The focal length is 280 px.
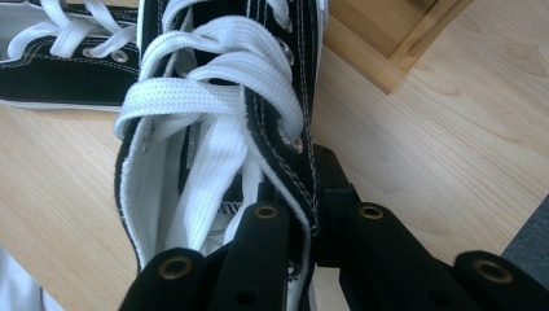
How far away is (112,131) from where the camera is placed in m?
0.239

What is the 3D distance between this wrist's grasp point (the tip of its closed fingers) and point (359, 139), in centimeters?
14.2

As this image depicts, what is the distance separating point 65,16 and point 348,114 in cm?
20.7

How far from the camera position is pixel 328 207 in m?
0.081

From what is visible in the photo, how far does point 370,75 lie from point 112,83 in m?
0.200

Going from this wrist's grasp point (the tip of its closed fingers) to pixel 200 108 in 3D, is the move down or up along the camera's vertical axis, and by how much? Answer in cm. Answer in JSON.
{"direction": "up", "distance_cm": 2.0}

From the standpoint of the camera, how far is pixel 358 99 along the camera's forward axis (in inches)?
9.49

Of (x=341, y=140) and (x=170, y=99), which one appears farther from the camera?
(x=341, y=140)

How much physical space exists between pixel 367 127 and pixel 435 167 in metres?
0.066

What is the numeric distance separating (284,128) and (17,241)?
0.885ft

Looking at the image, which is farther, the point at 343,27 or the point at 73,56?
the point at 343,27

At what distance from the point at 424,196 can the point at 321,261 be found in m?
0.187

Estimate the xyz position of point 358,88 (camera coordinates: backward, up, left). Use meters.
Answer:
(-0.242, 0.057, -0.072)

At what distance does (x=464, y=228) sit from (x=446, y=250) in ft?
0.078

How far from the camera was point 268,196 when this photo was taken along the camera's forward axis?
8.6cm

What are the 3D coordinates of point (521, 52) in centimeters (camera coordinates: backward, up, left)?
(-24.6, 9.0, -21.7)

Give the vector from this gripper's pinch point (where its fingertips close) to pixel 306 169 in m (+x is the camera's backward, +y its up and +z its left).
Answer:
(0.026, 0.002, -0.001)

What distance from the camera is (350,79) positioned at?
243 millimetres

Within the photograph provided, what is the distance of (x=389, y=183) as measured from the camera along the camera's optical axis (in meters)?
0.235

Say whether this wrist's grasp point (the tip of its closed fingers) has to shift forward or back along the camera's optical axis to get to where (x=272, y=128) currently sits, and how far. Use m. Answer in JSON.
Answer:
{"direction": "back", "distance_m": 0.028}

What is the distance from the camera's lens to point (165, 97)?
79 millimetres

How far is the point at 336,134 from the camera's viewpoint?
0.239 metres

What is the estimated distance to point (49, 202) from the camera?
23.3cm

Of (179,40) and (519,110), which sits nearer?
(179,40)

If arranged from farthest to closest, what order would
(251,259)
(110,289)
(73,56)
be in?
(110,289), (73,56), (251,259)

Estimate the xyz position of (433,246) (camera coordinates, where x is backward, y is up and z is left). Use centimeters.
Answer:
(-22.9, -7.5, -13.1)

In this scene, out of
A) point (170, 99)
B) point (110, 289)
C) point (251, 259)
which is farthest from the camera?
point (110, 289)
